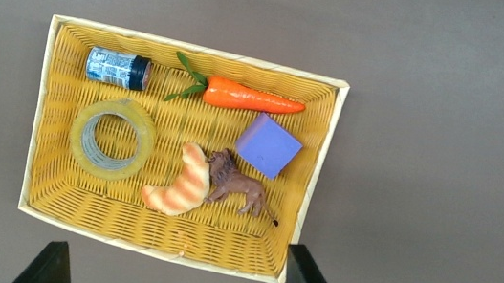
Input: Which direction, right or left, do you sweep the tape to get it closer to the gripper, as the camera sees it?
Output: right
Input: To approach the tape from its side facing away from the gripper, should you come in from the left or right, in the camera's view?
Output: left
